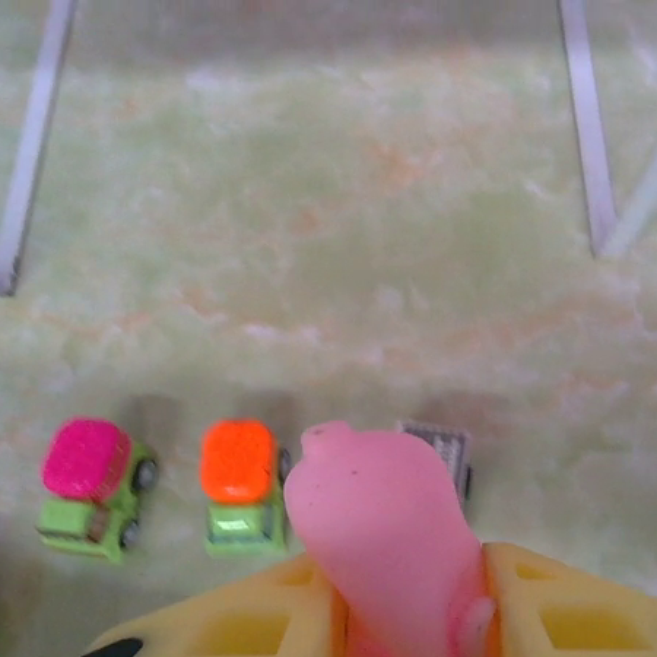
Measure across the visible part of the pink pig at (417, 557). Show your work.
Actual span ~ 2.1 cm
Endpoints: (330, 580), (479, 542)
Span in the image = sqrt((479 - 330)**2 + (580 - 542)**2) = 154 px
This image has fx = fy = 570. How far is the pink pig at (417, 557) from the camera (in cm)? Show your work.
Distance from the camera = focal length * actual span / span in the image = 570 * 2.1 / 154 = 7.8 cm
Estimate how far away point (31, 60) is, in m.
0.309
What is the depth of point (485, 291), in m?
0.254
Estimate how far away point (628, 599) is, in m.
0.071
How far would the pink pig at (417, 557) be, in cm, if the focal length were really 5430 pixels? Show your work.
Distance from the camera = focal length * actual span / span in the image = 5430 * 2.1 / 154 = 74.0 cm
